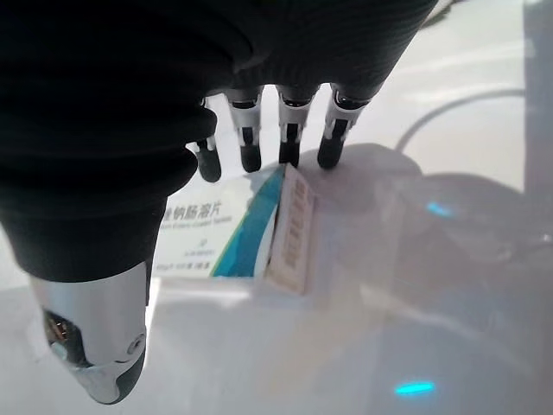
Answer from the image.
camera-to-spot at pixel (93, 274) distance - 6.3 cm
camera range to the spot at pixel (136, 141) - 5.1 cm
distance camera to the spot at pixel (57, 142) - 4.7 cm
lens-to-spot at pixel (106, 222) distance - 5.7 cm
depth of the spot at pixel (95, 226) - 5.6 cm
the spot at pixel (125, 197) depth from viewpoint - 5.4 cm
